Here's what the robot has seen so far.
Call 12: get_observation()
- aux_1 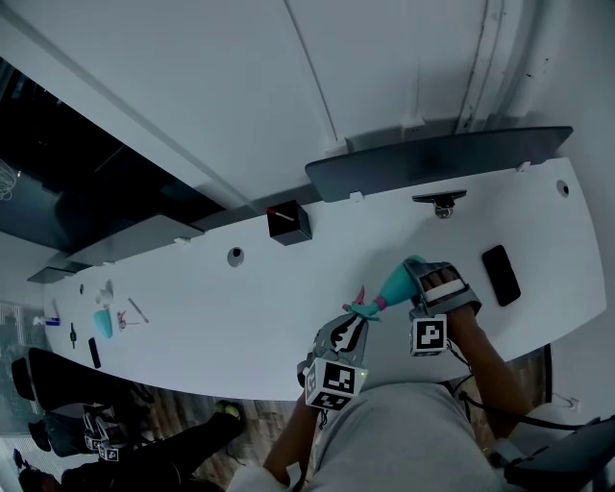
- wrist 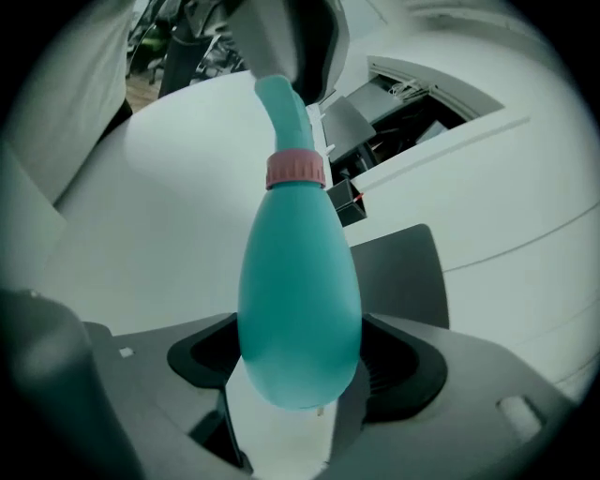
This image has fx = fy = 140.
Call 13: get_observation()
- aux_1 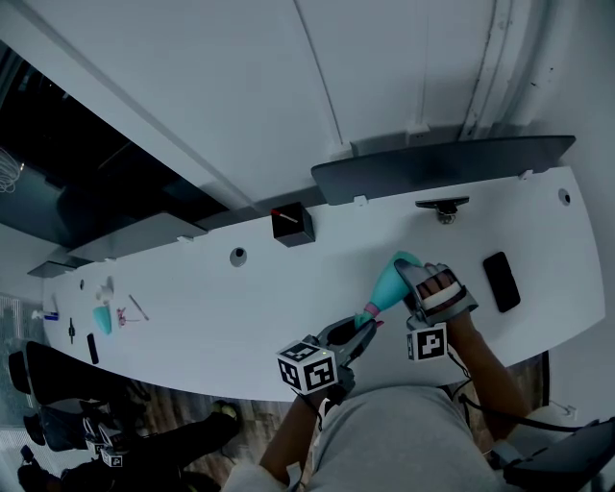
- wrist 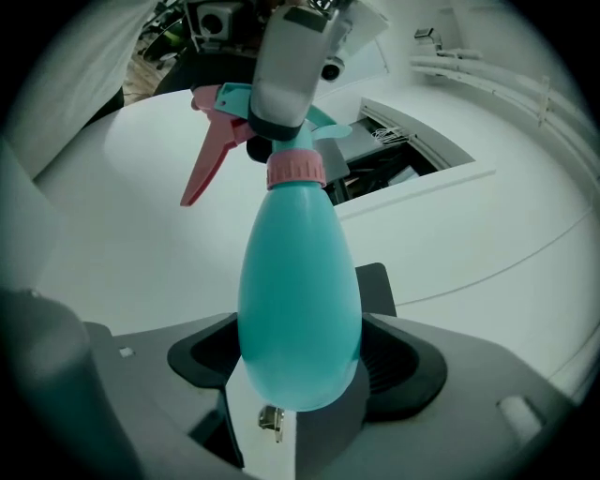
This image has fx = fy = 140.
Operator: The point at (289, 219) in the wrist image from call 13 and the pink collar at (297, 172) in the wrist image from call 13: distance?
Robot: About 3.0 cm
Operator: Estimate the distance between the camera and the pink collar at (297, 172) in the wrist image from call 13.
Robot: About 8.0 cm
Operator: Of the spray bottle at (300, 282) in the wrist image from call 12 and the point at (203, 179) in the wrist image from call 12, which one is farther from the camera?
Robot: The point at (203, 179) in the wrist image from call 12
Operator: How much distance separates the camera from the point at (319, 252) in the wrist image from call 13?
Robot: About 7.2 cm
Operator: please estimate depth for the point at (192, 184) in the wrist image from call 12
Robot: About 18.3 cm
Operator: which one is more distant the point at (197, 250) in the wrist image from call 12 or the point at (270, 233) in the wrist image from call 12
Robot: The point at (197, 250) in the wrist image from call 12
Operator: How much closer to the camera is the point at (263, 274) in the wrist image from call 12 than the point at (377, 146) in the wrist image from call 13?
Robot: 106.6 cm
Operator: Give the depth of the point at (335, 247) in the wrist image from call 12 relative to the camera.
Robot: About 7.5 cm
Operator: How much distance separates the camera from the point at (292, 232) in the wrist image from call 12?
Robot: About 7.3 cm
